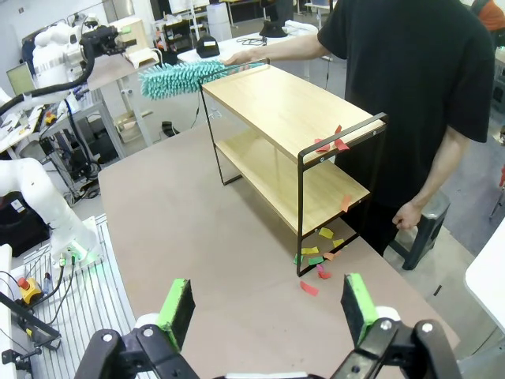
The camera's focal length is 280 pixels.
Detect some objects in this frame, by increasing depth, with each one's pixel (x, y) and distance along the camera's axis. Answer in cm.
red paper scrap: [338, 144]; 43.2 cm
wooden two-tier shelf: [286, 151]; 44.7 cm
red paper scrap: [346, 199]; 59.9 cm
red paper scrap: [312, 290]; 62.7 cm
green paper scrap: [314, 260]; 67.7 cm
yellow paper scrap: [327, 233]; 73.3 cm
gray plastic stool: [433, 215]; 124.1 cm
black cap: [207, 46]; 178.3 cm

